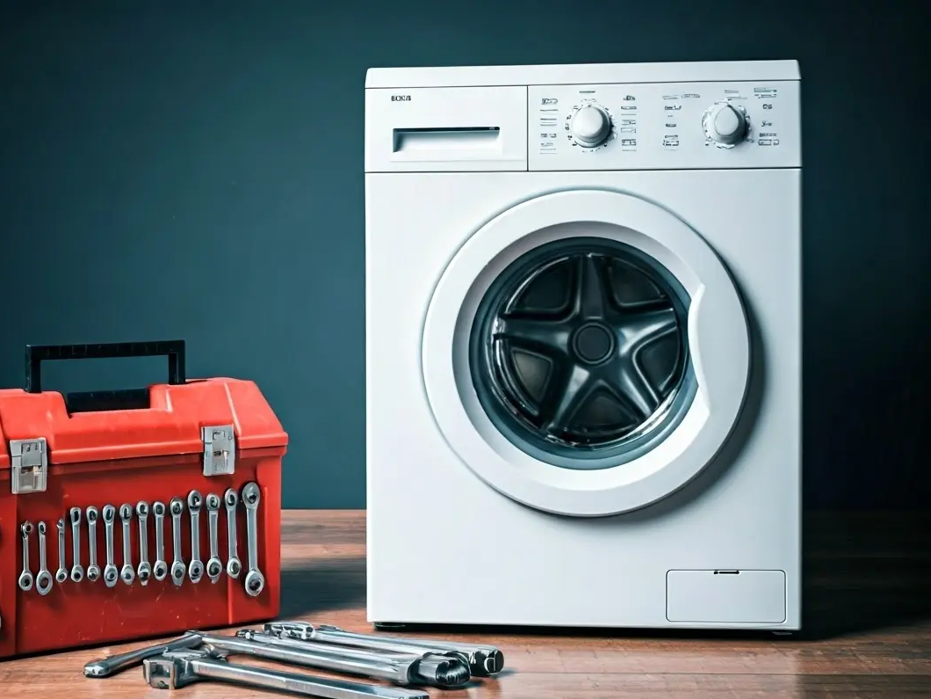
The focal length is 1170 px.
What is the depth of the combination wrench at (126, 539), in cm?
187.7
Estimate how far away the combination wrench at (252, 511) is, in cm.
199.3
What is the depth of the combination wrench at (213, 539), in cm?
196.3
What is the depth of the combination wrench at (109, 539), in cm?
186.2
